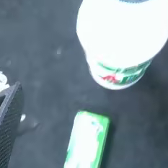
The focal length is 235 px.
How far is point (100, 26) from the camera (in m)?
0.108
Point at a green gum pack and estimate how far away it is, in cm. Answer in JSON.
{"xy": [83, 161], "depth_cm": 20.4}
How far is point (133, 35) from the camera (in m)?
0.106
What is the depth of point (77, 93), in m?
0.226
